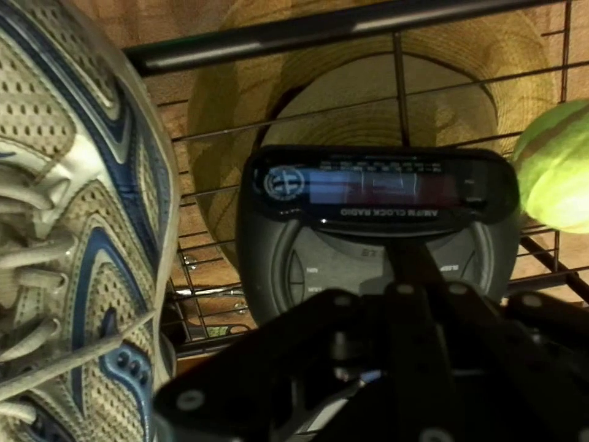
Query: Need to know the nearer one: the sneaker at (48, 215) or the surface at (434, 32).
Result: sneaker at (48, 215)
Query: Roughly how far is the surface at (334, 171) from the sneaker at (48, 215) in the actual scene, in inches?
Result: 4.6
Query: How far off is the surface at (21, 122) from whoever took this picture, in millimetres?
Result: 168
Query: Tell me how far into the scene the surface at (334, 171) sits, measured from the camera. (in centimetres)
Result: 20.1
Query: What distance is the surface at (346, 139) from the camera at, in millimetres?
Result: 306
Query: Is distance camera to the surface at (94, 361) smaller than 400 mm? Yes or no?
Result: Yes.
